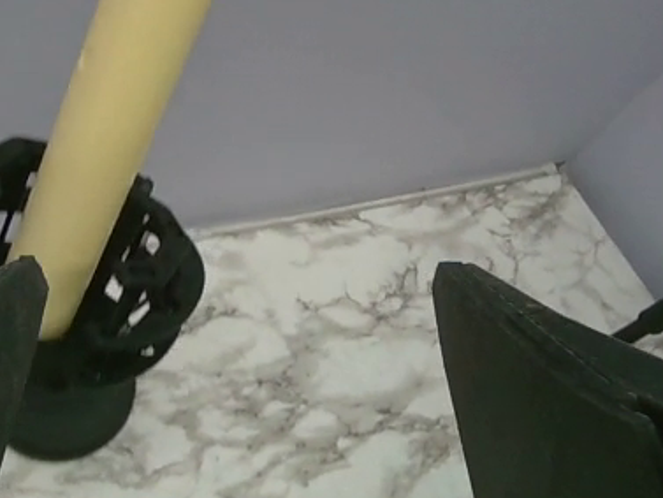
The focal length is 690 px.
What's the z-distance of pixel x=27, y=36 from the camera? About 14.3 in.
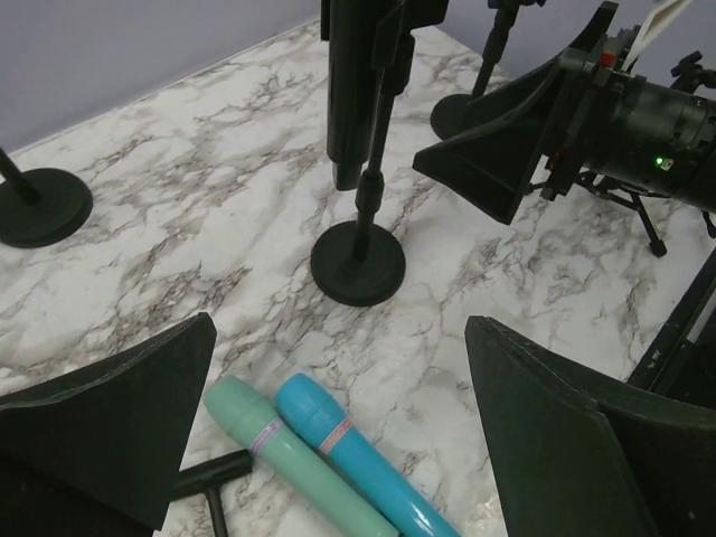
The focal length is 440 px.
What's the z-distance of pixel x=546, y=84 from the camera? About 8.7 in.
